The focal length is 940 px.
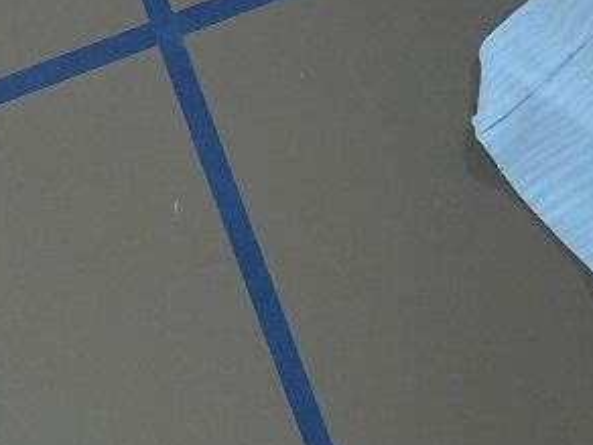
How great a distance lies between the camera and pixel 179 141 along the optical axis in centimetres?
36.8

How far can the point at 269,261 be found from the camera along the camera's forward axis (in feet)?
1.205

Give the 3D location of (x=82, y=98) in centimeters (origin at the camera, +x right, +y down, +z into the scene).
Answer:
(-8.5, -4.9, 36.7)

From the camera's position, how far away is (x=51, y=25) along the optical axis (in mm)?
367

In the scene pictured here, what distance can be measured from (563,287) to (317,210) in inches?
3.81

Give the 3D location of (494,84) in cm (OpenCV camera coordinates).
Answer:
(7.5, -5.3, 36.9)

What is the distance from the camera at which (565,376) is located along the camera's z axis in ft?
1.212

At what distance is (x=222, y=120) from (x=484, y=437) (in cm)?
15.6

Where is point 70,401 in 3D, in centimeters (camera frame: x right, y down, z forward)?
(-8.8, 7.0, 36.3)

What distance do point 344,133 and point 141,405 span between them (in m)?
0.132

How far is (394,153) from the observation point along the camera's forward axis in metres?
0.370

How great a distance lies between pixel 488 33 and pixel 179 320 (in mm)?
164

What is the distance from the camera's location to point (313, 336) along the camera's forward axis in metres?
0.367

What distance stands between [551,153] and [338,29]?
0.094m

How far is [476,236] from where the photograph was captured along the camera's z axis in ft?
1.215

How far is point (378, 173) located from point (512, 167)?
0.050 metres

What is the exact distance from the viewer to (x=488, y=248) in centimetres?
37.0

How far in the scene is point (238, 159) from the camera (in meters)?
0.368
